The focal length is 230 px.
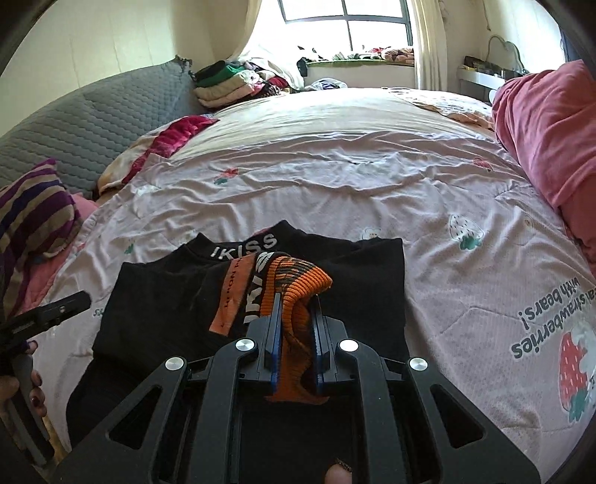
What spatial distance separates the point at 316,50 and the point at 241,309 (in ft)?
10.331

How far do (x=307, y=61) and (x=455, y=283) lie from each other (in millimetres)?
2836

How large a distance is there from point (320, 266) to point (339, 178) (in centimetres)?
22.0

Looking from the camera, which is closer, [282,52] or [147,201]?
[147,201]

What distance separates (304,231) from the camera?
1.066 ft

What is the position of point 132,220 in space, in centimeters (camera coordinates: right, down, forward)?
(-40.7, -6.1, 46.0)

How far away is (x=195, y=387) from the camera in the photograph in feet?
0.197

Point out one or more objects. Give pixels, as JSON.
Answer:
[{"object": "pink duvet", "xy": [551, 130]}, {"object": "grey quilted headboard", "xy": [93, 123]}, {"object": "striped pillow", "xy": [34, 216]}]

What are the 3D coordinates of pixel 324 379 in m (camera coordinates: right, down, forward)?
(0.009, 0.043, 0.064)

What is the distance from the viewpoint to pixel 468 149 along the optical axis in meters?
0.409

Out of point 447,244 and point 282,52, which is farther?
point 282,52

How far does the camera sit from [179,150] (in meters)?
0.819

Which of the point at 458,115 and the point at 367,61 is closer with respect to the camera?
the point at 458,115

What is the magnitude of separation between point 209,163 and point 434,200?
55.4 centimetres

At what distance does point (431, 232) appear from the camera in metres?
0.261

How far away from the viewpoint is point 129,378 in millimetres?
168

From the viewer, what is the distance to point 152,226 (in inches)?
16.05

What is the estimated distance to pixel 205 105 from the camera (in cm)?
153.5
